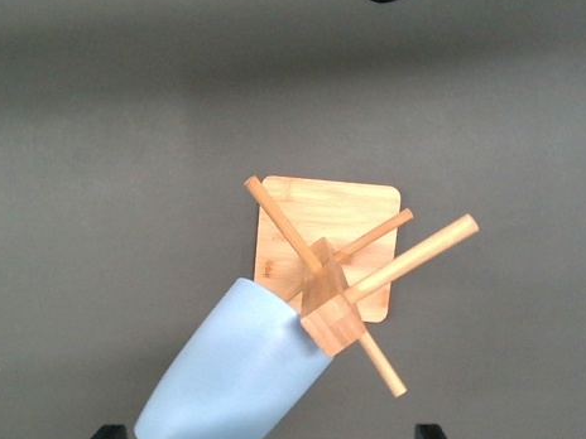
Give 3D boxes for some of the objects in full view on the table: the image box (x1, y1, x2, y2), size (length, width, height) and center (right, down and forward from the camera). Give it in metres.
wooden mug rack: [245, 177, 479, 397]; [0.125, 0.091, 0.349]; [0.020, 0.014, 0.408] m

